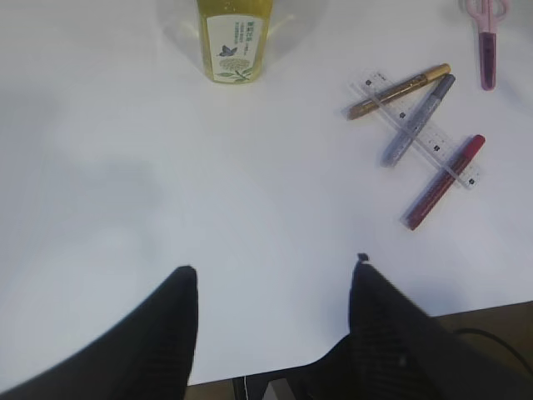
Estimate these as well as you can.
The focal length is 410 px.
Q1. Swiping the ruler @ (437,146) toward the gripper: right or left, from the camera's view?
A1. left

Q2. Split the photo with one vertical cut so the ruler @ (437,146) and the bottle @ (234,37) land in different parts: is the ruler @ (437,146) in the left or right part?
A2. right

